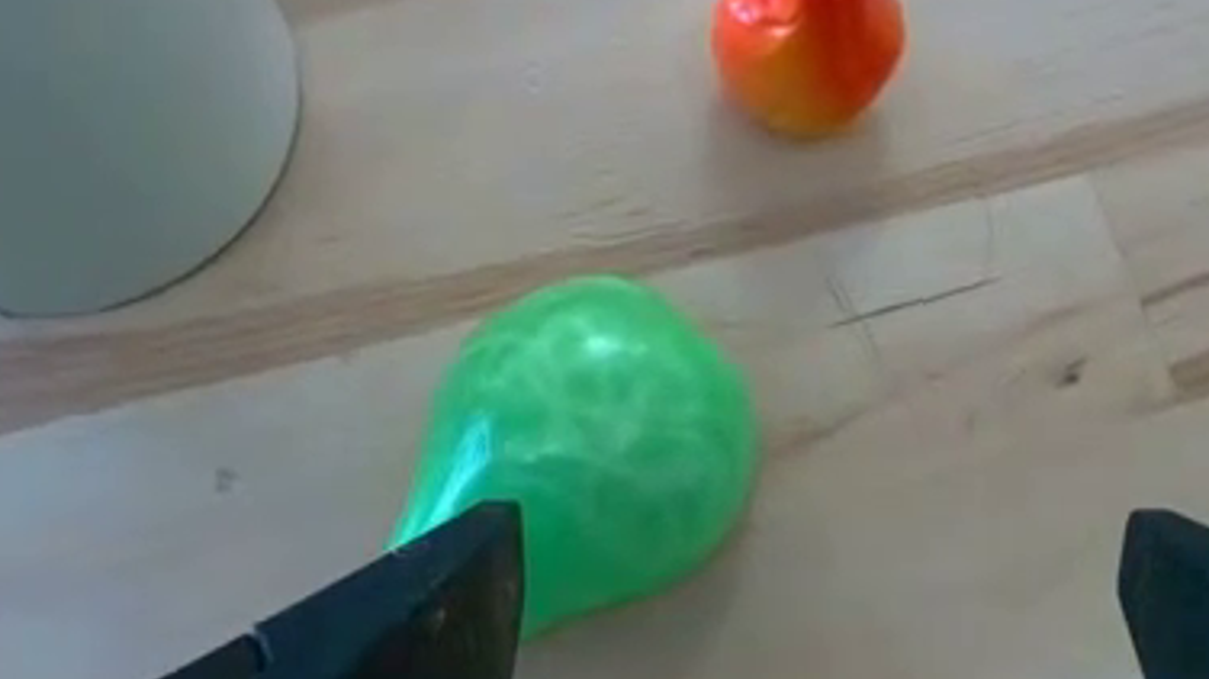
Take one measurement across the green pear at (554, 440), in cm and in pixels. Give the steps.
Physical span: about 4.8 cm
Endpoints: (447, 370), (719, 548)
Span in the image = sqrt((719 - 447)^2 + (548 - 370)^2) = 325 px
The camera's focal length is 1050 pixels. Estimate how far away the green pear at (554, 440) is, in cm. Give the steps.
Depth = focal length * physical span / span in the image = 1050 * 4.8 / 325 = 15.5 cm
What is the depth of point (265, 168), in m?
0.166
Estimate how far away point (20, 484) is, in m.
0.156
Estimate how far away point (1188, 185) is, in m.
0.185
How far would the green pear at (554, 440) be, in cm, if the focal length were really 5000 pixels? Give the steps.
Depth = focal length * physical span / span in the image = 5000 * 4.8 / 325 = 73.8 cm
